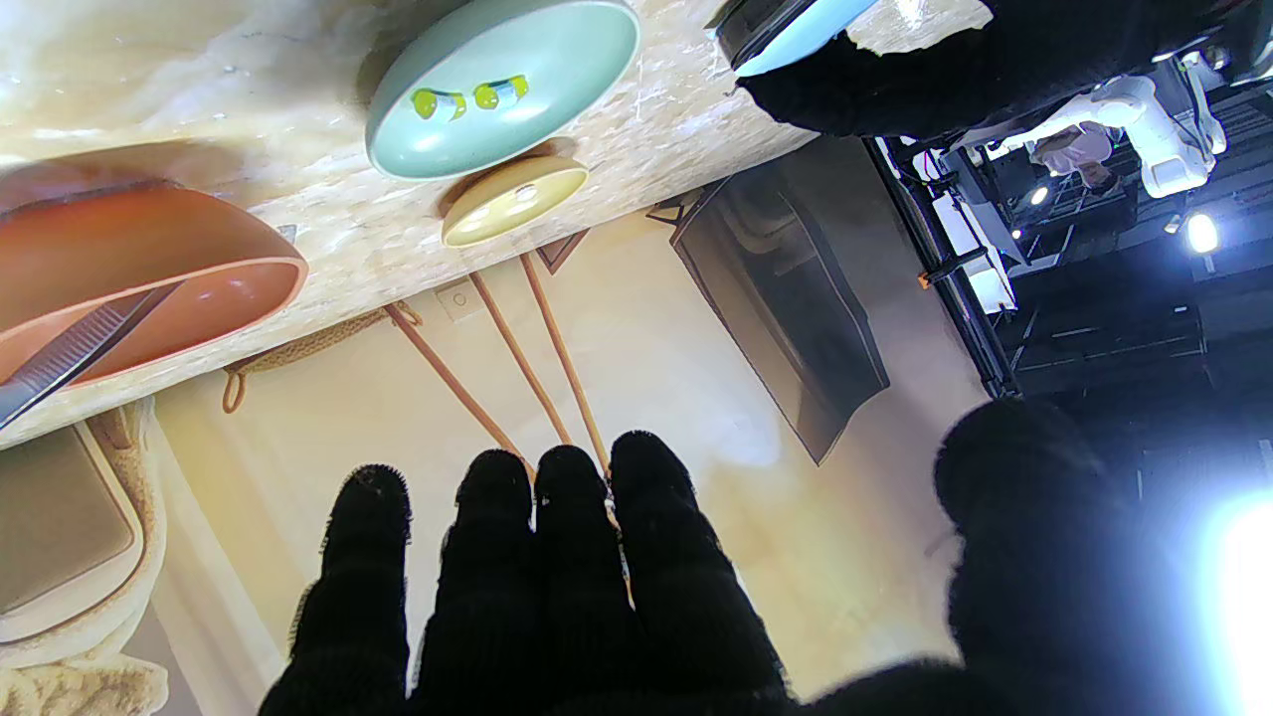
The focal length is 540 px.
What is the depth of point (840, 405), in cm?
87.0
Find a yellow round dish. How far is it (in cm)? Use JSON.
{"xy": [519, 192], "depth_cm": 32.5}
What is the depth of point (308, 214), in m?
0.245
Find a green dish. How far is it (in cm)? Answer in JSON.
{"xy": [505, 71], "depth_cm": 19.7}
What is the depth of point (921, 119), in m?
0.257
